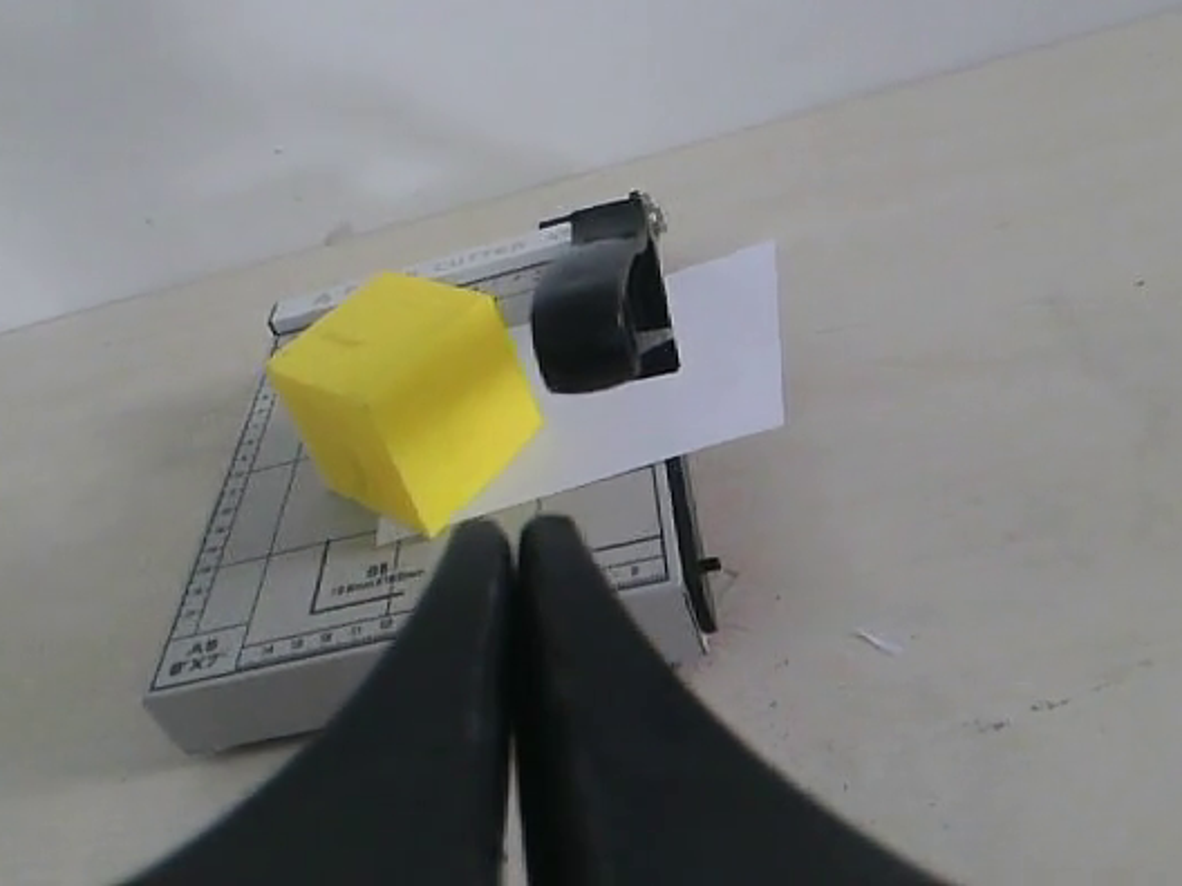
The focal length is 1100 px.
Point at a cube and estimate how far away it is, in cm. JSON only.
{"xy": [404, 388], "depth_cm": 35.4}
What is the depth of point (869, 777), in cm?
30.0
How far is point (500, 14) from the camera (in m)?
0.597
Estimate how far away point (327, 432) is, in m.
0.380
